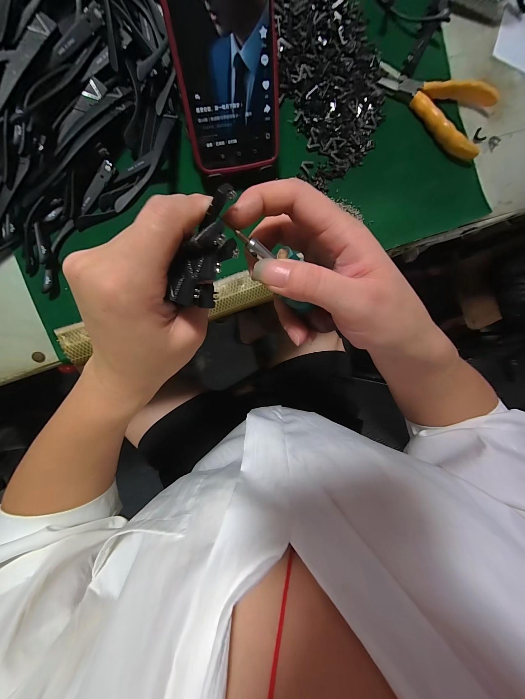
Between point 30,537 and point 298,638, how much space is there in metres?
0.217

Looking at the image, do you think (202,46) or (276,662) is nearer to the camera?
(276,662)

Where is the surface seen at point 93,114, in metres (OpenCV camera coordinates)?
(-0.148, -0.207, 0.214)

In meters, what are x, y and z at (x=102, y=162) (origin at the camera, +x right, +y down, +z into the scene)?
(-0.147, -0.172, 0.224)

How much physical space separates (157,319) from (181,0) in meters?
0.222

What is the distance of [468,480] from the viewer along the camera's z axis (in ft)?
0.654

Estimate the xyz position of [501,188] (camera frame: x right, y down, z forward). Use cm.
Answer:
(30.7, -20.7, 31.3)

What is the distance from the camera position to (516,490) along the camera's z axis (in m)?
0.182

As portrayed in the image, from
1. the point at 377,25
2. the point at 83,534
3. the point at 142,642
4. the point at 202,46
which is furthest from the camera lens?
the point at 377,25

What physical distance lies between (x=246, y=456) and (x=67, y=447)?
0.145 m

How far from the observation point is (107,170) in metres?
0.226

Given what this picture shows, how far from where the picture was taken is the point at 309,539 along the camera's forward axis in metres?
0.167

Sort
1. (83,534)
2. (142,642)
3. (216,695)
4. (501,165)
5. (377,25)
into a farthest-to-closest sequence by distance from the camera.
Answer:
(501,165) → (377,25) → (83,534) → (142,642) → (216,695)

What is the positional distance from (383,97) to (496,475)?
393 millimetres

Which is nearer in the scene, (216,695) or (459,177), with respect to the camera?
(216,695)

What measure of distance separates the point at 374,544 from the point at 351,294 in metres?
0.162

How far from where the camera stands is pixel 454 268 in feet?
2.539

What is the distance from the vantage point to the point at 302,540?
0.167m

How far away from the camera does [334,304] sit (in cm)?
13.0

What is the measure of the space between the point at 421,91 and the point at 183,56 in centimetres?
26.2

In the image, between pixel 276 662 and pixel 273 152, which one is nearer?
pixel 276 662

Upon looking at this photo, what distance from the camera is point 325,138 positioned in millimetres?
264

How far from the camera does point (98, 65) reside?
0.211 metres
